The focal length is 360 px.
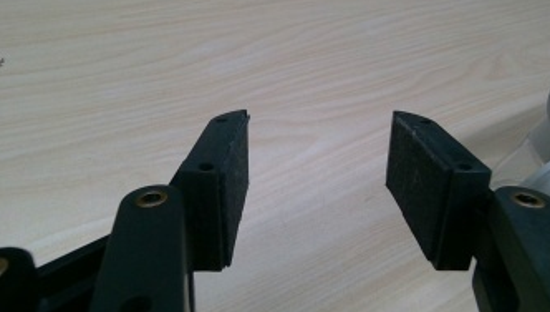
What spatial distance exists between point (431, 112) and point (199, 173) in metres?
0.27

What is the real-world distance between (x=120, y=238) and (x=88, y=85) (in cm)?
23.8

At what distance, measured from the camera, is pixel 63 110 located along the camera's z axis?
250 mm

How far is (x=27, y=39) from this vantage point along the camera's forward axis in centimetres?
28.9

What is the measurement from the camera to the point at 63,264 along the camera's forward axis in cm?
7.1

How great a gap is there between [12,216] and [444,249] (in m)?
0.22

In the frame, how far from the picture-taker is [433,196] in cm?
8.4

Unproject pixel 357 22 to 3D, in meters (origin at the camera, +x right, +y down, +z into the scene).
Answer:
(0.086, -0.139, 0.365)

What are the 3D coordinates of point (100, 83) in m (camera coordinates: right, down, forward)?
(-0.128, -0.053, 0.269)

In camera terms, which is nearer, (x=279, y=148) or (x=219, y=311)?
(x=219, y=311)

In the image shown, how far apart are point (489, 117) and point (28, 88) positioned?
361mm

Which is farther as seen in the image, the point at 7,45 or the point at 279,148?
the point at 7,45

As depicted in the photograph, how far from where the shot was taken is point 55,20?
307mm

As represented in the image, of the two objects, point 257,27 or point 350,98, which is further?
point 257,27

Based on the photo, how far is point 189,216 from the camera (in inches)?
3.25

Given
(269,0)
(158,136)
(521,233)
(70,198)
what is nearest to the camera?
(521,233)

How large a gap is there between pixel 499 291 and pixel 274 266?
0.473 ft

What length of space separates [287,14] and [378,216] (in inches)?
9.07

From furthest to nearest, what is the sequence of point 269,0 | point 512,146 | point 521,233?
point 269,0, point 512,146, point 521,233

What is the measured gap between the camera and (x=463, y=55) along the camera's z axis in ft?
1.16

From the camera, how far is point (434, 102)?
0.30 meters

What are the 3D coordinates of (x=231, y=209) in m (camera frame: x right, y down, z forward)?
(-0.010, 0.013, 0.086)

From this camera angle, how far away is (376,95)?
0.980 feet
